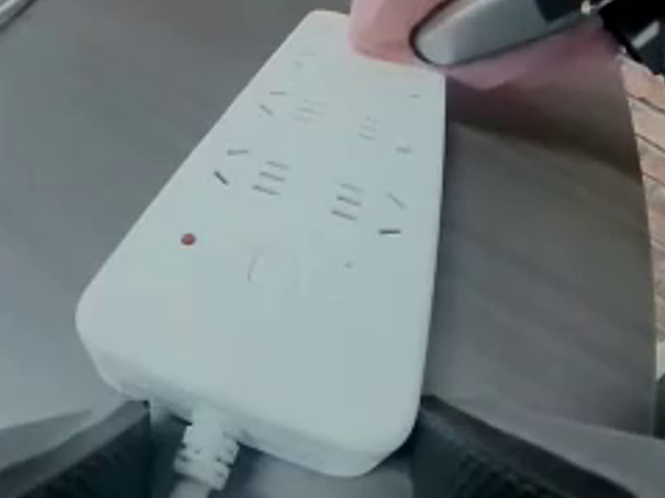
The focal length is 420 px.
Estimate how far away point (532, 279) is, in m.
0.149
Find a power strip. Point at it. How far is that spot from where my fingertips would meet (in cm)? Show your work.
Where the fingertips would meet: pixel (315, 393), depth ≈ 11.0 cm
Power strip: pixel (265, 296), depth ≈ 10.1 cm
Ahead = object depth − fingertip depth = 10.1 − 11.0 = -0.9 cm
Right of the fingertips ≈ -1.3 cm
Down from the fingertips ≈ -3.0 cm
Distance = √(ahead² + right² + down²) = √((-0.9)² + (-1.3)² + (-3.0)²) = 3.4 cm
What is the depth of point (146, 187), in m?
0.163
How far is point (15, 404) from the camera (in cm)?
9.9
